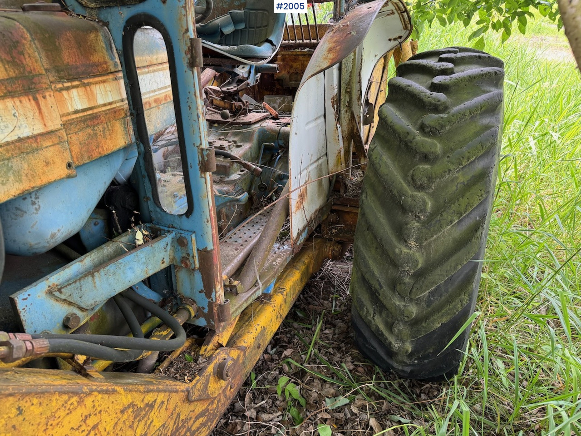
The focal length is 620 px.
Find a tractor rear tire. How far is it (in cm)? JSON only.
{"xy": [427, 212], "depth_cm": 237.9}
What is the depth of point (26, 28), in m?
1.814
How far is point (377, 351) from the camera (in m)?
2.779
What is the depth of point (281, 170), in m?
3.279
